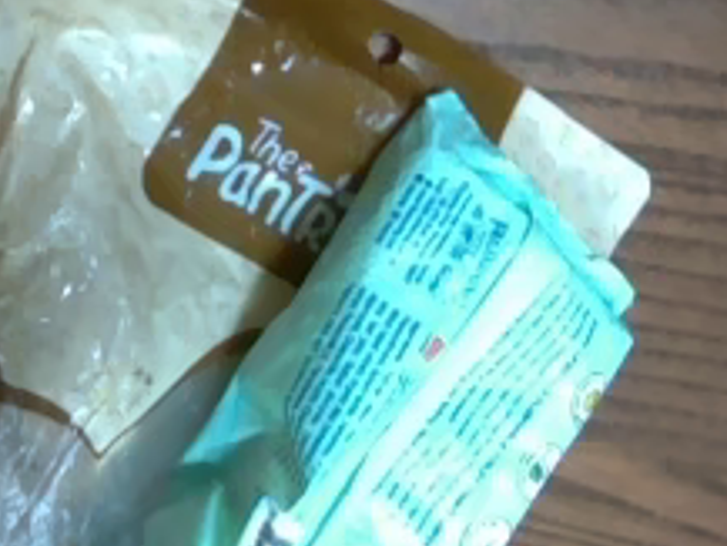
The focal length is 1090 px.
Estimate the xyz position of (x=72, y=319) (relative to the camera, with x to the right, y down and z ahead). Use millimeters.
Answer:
(-56, 9, 204)

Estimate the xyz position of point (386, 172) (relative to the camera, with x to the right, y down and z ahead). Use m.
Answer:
(0.004, -0.020, 0.225)

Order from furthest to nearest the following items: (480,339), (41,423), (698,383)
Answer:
(698,383)
(480,339)
(41,423)

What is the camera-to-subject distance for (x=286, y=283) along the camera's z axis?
0.747ft

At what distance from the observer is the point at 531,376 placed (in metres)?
0.236

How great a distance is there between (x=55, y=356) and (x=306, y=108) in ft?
0.232

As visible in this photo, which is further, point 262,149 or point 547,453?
point 547,453

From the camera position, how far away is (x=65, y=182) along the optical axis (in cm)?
20.1

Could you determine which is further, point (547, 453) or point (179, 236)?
point (547, 453)

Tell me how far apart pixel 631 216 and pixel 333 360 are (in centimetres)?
9.4

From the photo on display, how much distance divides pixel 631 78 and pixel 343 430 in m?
0.110

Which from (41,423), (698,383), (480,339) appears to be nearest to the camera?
(41,423)

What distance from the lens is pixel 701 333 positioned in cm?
29.2

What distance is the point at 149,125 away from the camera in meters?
0.207

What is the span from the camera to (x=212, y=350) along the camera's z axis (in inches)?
8.74

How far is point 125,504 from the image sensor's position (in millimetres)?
216

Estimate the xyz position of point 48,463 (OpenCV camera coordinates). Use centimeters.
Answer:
(-6.1, 3.7, 20.5)

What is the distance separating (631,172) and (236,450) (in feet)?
0.385

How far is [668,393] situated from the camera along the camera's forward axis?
11.58 inches

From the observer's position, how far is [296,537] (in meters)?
0.212

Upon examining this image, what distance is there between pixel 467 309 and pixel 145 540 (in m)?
0.078

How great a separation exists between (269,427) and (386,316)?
31mm
